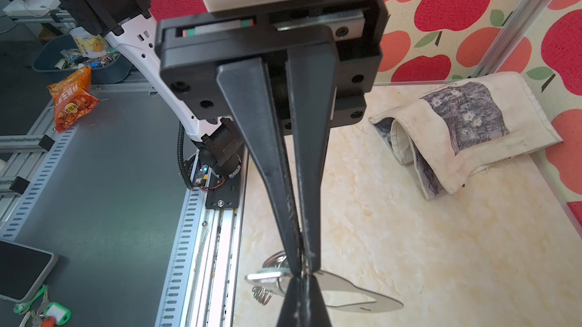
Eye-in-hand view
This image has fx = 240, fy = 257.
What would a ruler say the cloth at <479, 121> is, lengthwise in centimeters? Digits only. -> 35.0
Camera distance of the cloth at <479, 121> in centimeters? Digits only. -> 56.5
